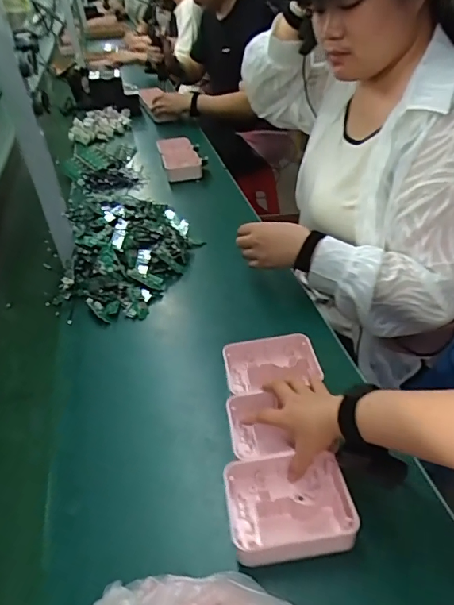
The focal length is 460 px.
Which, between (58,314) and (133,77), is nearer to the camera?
(58,314)

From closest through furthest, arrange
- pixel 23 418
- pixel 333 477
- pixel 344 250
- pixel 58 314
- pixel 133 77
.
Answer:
pixel 333 477 < pixel 23 418 < pixel 344 250 < pixel 58 314 < pixel 133 77

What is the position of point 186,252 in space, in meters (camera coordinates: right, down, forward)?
(-0.084, -0.102, 0.949)

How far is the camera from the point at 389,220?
0.72 metres

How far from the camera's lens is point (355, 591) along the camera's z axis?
0.46 metres

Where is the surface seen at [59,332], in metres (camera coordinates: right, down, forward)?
(-0.290, 0.051, 0.797)

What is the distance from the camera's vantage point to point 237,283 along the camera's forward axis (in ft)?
2.83

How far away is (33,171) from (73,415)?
0.46 meters

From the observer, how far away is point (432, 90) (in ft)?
2.19

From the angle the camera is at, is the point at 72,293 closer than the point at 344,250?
No

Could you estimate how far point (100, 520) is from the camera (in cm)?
57.3

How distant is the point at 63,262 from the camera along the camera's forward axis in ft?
3.09

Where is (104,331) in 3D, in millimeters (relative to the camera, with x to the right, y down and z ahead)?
(-210, 50, 790)

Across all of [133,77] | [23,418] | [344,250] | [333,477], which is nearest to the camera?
[333,477]

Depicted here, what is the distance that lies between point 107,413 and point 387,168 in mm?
556

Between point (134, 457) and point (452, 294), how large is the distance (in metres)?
0.50

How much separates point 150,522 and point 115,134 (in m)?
1.36

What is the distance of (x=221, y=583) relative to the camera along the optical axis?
0.42 m

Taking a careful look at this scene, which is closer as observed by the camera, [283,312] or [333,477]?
[333,477]

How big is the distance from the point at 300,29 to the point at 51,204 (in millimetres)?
543

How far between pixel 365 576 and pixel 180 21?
2.35 m

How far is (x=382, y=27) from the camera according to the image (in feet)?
2.20

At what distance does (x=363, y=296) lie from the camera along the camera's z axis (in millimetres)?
712
